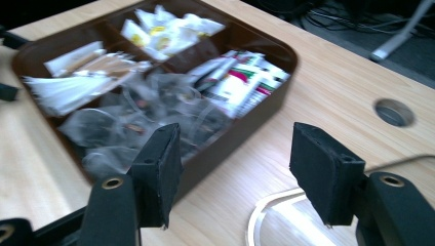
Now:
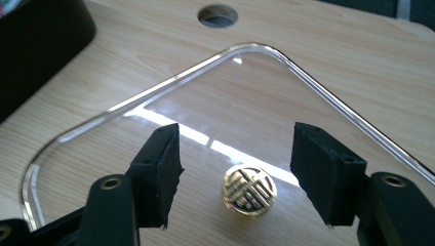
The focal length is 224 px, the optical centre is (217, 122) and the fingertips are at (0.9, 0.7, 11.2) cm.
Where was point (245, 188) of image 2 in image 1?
out of view
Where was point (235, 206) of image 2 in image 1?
out of view
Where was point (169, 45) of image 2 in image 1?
[350, 131]
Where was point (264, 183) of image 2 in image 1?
out of view
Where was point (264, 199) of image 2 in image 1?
out of view
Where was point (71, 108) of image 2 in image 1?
[272, 170]
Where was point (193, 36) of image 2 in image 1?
[371, 127]
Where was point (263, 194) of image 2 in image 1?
out of view
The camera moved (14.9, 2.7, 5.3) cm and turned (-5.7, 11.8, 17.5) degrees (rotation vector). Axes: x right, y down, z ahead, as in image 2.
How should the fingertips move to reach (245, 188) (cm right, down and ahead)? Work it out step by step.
Same point in image 1: out of view, so can't triangulate
Depth: about 14.5 cm
Right of the camera = (x - centre x) * depth / focal length = (245 - 217) * 14.5 / 224 = 1.8 cm
Down from the camera = (y - centre y) * depth / focal length = (188 - 122) * 14.5 / 224 = 4.3 cm
From the fingertips = (right, down, depth) - fingertips = (1.8, 4.3, 14.5) - (0.9, 0.7, 11.2) = (0.9, 3.6, 3.3) cm
Would the fingertips close on that exact spot? no
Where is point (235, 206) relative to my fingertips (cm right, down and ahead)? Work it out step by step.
Same point in image 1: out of view, so can't triangulate
Depth: about 14.2 cm
Right of the camera = (x - centre x) * depth / focal length = (235 - 217) * 14.2 / 224 = 1.1 cm
Down from the camera = (y - centre y) * depth / focal length = (206 - 122) * 14.2 / 224 = 5.3 cm
From the fingertips = (right, down, depth) - fingertips = (1.1, 5.3, 14.2) - (0.9, 0.7, 11.2) = (0.2, 4.6, 3.0) cm
Would the fingertips close on that exact spot? no
